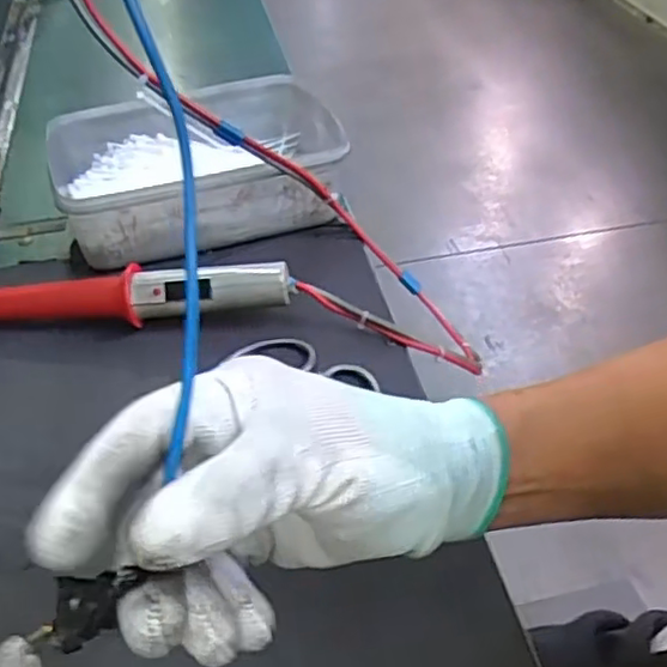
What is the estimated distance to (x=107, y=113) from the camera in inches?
24.14

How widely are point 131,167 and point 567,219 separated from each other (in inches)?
60.12

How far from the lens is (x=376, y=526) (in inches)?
10.26

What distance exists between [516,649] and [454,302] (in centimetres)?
135.4

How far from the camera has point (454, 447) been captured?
275 millimetres

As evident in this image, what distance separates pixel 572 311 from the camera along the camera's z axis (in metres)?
1.63

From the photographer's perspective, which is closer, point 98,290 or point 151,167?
point 98,290

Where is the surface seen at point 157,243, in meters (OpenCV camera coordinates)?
(-0.132, -0.067, 0.544)

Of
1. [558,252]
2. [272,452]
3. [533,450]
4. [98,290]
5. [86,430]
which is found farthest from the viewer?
[558,252]

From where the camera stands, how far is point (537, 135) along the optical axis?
226.1 cm

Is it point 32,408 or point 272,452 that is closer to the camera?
point 272,452

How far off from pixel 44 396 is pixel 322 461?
0.29 m

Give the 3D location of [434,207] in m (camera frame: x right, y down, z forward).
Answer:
(0.256, -0.326, 1.941)

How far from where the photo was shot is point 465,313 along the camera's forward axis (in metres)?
1.62

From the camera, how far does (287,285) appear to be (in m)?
0.49

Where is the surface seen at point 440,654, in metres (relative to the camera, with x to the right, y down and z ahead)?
(0.048, 0.145, 0.340)

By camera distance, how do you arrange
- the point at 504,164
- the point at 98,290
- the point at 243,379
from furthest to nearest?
1. the point at 504,164
2. the point at 98,290
3. the point at 243,379

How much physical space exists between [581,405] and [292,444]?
0.14m

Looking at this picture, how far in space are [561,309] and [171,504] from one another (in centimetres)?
151.8

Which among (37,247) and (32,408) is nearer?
(32,408)

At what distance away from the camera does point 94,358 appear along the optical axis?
0.49 metres

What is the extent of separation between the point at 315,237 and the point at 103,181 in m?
0.18

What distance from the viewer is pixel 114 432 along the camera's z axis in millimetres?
229
